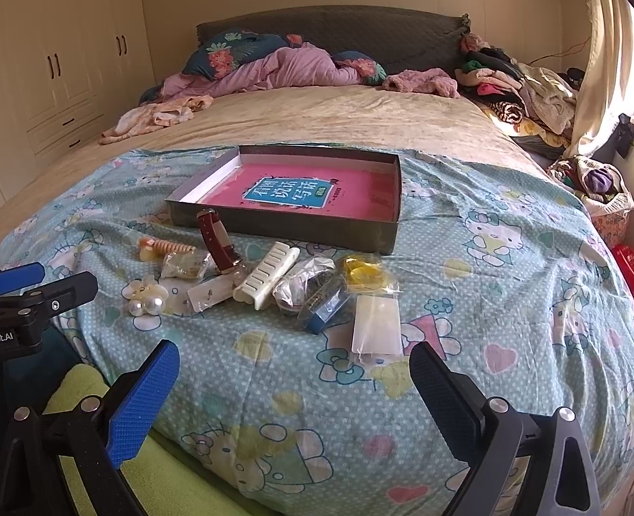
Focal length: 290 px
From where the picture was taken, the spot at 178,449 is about 8 inches away.
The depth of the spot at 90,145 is 38 inches.
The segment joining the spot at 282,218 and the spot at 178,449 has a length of 11 inches.
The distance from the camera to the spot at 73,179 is 24 inches.
